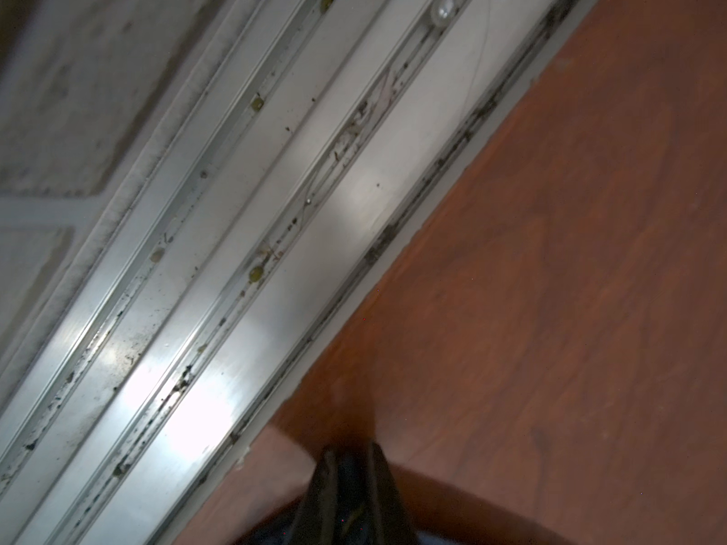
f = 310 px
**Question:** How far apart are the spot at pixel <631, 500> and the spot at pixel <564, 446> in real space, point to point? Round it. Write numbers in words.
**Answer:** four centimetres

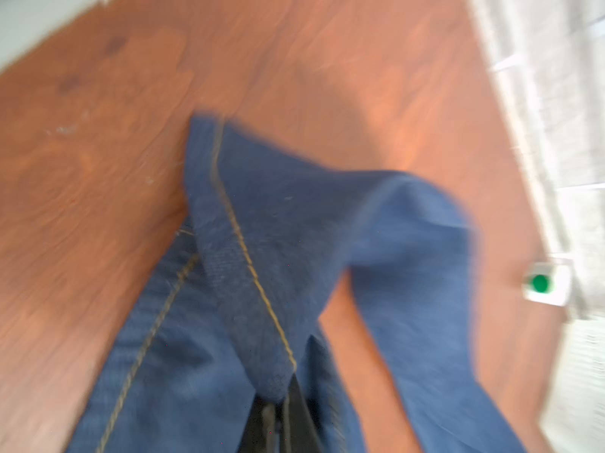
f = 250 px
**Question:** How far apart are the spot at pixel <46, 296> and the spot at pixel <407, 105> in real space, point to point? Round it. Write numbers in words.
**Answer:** twenty-five centimetres

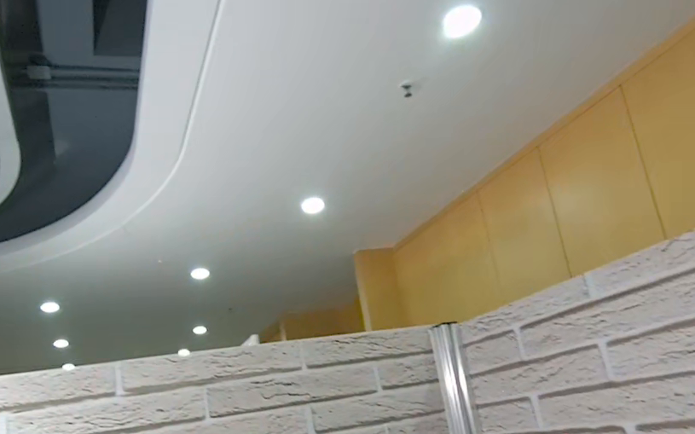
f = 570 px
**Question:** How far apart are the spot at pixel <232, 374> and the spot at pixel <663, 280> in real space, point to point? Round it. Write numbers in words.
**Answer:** fifty-seven centimetres

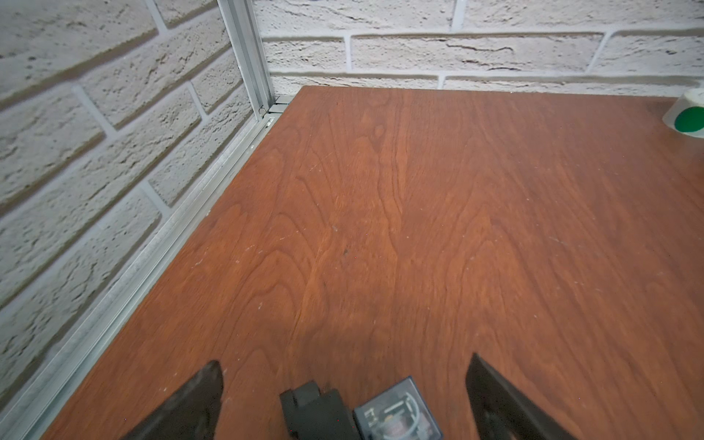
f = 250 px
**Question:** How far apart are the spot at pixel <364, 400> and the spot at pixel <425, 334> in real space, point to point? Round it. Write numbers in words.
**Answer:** five centimetres

